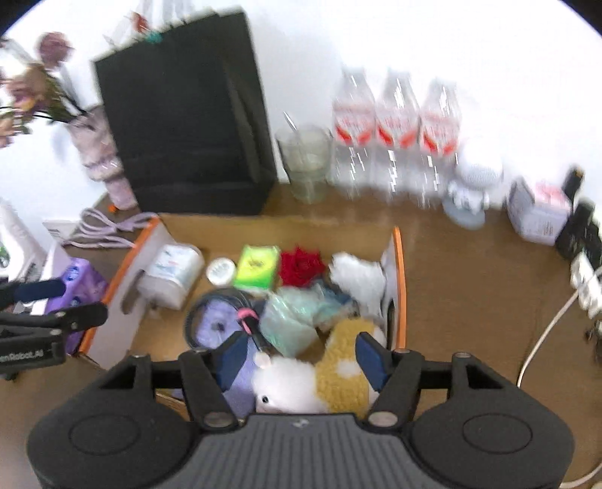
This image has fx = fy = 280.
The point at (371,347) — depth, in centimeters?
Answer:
10.9
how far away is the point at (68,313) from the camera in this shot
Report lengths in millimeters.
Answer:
131
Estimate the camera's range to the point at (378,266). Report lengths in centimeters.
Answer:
33.9
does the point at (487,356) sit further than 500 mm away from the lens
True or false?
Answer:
False.
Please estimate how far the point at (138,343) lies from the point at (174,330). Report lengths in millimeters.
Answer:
58
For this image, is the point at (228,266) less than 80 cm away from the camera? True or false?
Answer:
True.
